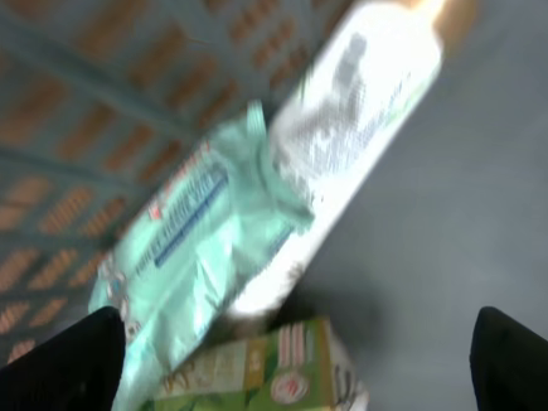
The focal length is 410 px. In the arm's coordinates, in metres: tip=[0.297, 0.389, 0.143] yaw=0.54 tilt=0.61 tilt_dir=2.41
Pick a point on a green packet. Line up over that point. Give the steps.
Green packet: pixel (221, 216)
Spot straight below the gripper: (335, 278)
Offset right in the image ~ -0.041 m
Offset up in the image ~ 0.029 m
Image right, in the arm's axes = (cos(yaw), sin(yaw)) = (cos(0.54), sin(0.54)) = (0.858, 0.514)
Image up, in the arm's axes = (-sin(yaw), cos(yaw)) = (-0.514, 0.858)
Move = offset right * image right + offset up * image up = -0.041 * (0.858, 0.514) + 0.029 * (-0.514, 0.858) = (-0.050, 0.004) m
New position = tip + move = (0.297, 0.389) + (-0.050, 0.004) = (0.247, 0.393) m
Distance to move = sqrt((-0.050)**2 + 0.004**2) = 0.050 m
Lined up to begin with (within 0.02 m)? 0.050 >= 0.02, so no
